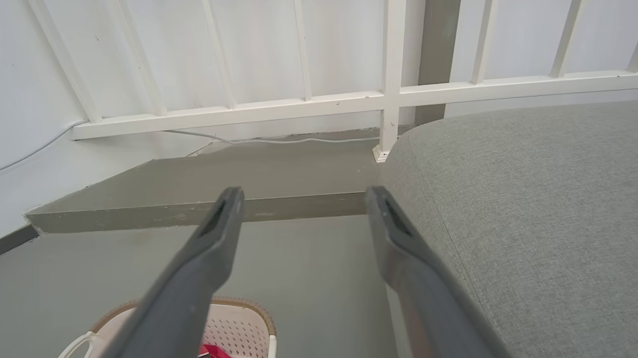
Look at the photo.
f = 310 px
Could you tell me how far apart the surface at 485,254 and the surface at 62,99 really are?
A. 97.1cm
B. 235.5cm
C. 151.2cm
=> A
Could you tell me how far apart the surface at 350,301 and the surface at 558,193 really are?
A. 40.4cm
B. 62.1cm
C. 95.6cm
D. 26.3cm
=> A
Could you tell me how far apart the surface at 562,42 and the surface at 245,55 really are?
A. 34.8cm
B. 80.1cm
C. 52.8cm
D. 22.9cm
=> B
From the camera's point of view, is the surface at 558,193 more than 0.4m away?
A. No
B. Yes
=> A
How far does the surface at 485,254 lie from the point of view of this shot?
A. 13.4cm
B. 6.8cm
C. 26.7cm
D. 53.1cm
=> C
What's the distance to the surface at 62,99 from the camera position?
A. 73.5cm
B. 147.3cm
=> A
